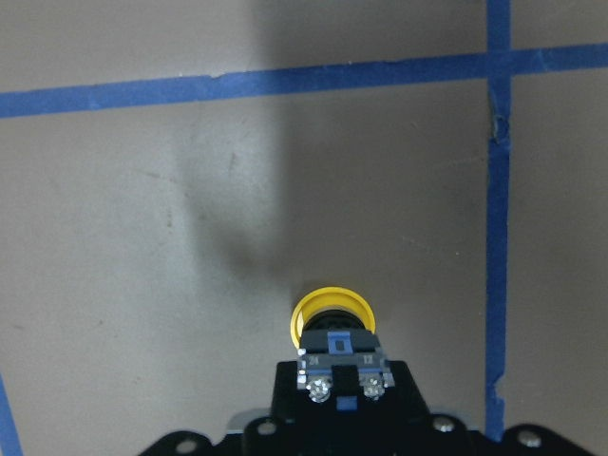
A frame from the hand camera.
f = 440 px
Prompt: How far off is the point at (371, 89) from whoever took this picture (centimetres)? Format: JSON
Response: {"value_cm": 18.7}

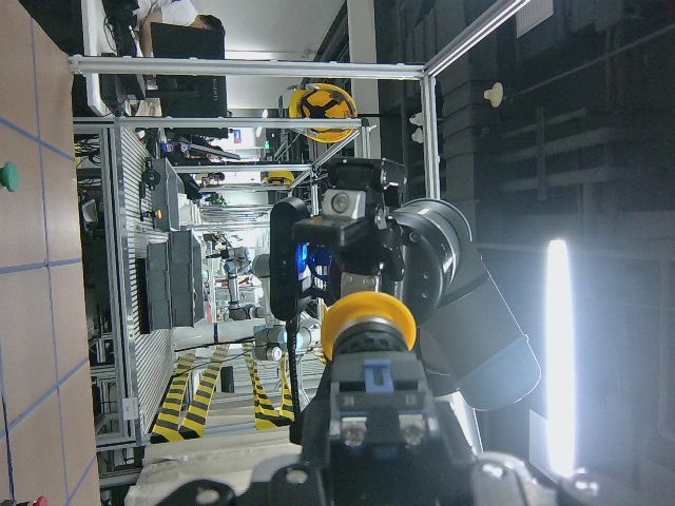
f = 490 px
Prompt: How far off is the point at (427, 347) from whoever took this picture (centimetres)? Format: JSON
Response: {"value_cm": 44.7}

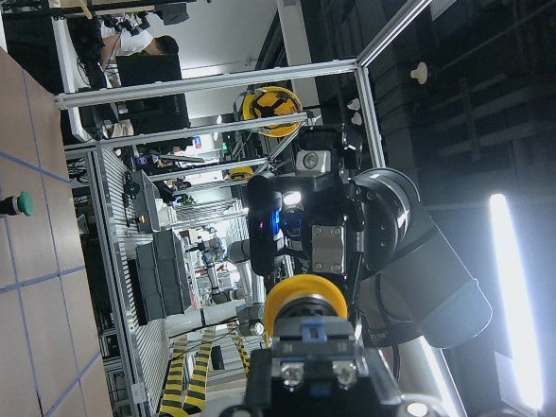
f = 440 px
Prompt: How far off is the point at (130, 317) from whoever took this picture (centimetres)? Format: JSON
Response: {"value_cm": 178.7}

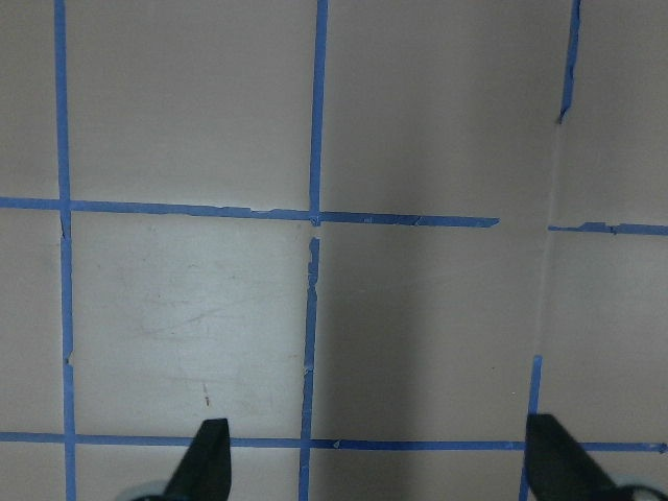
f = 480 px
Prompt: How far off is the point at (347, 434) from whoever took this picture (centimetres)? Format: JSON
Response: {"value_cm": 51.1}

